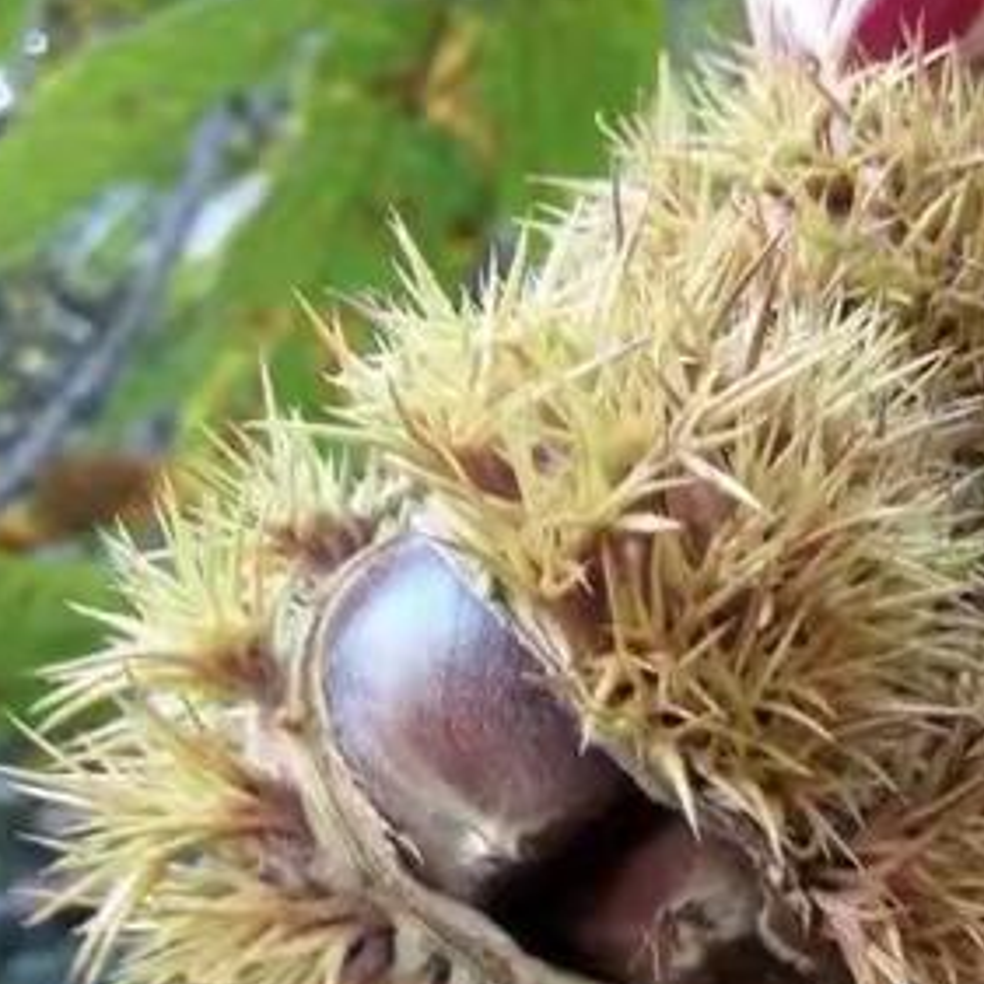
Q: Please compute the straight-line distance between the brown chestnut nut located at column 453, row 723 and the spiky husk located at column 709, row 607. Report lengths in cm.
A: 2.0 centimetres
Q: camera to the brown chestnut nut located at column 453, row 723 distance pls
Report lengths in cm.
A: 28.4 centimetres
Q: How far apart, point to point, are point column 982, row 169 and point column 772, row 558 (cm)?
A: 4.0 centimetres
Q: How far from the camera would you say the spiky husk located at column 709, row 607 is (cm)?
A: 27.9 centimetres
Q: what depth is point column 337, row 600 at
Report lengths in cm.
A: 29.2 centimetres
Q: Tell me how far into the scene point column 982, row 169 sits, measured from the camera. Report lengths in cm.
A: 30.1 centimetres
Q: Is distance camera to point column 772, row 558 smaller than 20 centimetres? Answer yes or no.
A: No
